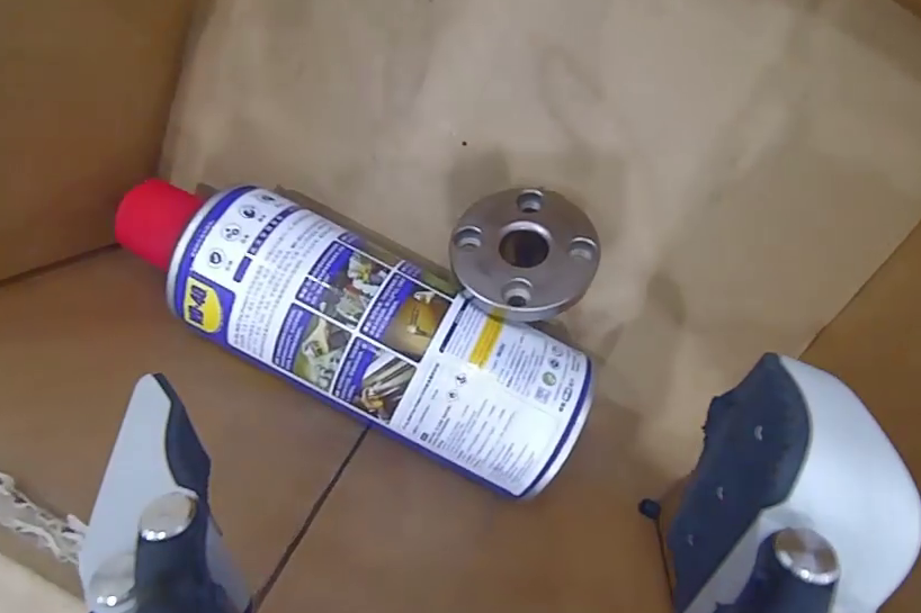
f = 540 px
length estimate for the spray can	190mm.
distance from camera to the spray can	186mm.
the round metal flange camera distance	204mm.
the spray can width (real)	59mm.
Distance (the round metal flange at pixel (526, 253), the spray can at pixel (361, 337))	70mm.
